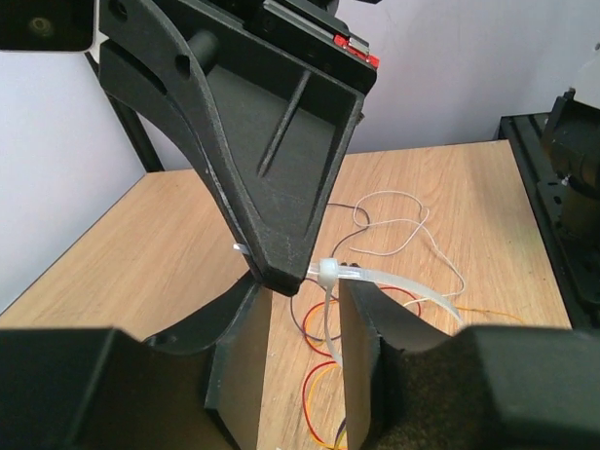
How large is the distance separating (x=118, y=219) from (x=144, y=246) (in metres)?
0.13

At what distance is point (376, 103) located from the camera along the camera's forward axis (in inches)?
26.93

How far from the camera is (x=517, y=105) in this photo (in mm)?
631

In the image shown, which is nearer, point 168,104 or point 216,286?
point 168,104

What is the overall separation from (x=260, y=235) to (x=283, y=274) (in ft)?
0.04

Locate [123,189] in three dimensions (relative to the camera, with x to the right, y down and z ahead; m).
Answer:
(-0.381, -0.077, 0.822)

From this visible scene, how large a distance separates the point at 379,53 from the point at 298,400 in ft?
1.79

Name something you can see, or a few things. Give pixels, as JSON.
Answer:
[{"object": "zip tie", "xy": [327, 274]}]

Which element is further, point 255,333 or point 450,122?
point 450,122

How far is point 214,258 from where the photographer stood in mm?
530

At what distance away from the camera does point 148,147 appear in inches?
33.84

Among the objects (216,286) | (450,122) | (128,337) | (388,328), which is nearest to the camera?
(128,337)

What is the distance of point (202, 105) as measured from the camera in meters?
0.13

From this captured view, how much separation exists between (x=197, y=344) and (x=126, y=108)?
2.813ft

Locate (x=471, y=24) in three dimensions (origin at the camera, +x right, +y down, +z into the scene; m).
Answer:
(0.260, -0.303, 0.572)

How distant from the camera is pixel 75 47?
0.17 metres

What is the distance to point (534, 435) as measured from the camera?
28 millimetres

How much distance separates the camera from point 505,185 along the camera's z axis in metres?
0.51
